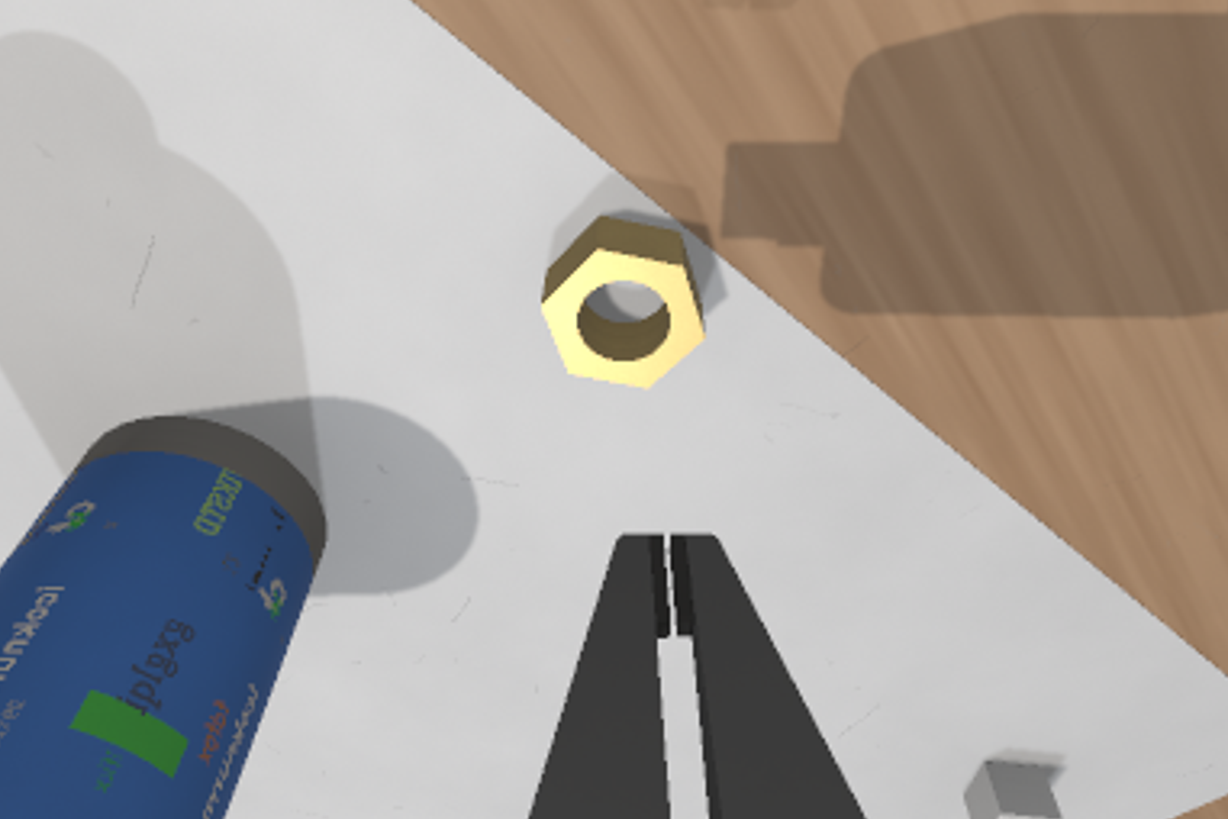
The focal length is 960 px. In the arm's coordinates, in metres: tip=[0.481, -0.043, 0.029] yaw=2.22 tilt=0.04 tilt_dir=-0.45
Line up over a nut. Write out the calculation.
Nut: at (623, 340)
Going straight down, the gripper lands at: (657, 264)
Gap right in the picture ≈ -0.008 m
Gap up in the picture ≈ -0.015 m
Picture right, in the arm's axes = (cos(yaw), sin(yaw)) = (cos(2.22), sin(2.22)) = (-0.605, 0.797)
Picture up, in the arm's axes = (-sin(yaw), cos(yaw)) = (-0.797, -0.605)
Move = gap right × picture right + gap up × picture up = -0.008 × (-0.605, 0.797) + (-0.015) × (-0.797, -0.605) = (0.017, 0.003) m
Target = tip + move = (0.481, -0.043) + (0.017, 0.003) = (0.498, -0.040) m
Length of the move = √(0.017² + 0.003²) = 0.017 m
Lined up before moving (within 0.02 m)? 0.017 < 0.02, so yes
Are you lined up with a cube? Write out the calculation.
Cube: at (1013, 807)
Going straight down, the gripper lands at: (657, 264)
Gap right in the picture ≈ 0.122 m
Gap up in the picture ≈ -0.189 m
Picture right, in the arm's axes = (cos(yaw), sin(yaw)) = (cos(2.22), sin(2.22)) = (-0.605, 0.797)
Picture up, in the arm's axes = (-sin(yaw), cos(yaw)) = (-0.797, -0.605)
Move = gap right × picture right + gap up × picture up = 0.122 × (-0.605, 0.797) + (-0.189) × (-0.797, -0.605) = (0.077, 0.212) m
Target = tip + move = (0.481, -0.043) + (0.077, 0.212) = (0.558, 0.169) m
Length of the move = √(0.077² + 0.212²) = 0.226 m
Lined up (within 0.02 m)? 0.226 ≥ 0.02, so no
